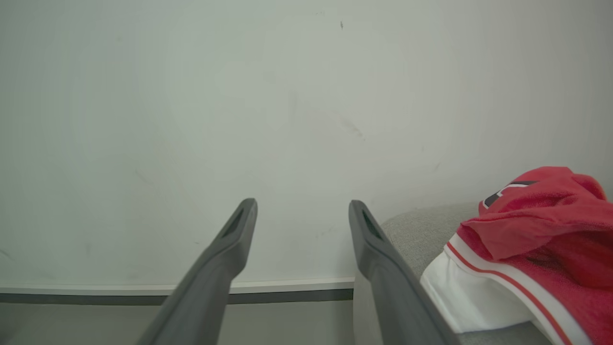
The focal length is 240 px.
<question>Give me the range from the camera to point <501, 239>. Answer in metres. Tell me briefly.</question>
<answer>0.166 metres from the camera.</answer>
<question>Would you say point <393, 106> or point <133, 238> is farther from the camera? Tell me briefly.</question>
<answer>The farther one is point <133, 238>.</answer>
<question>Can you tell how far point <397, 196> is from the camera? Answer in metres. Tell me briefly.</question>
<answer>Close to 0.480 metres.</answer>
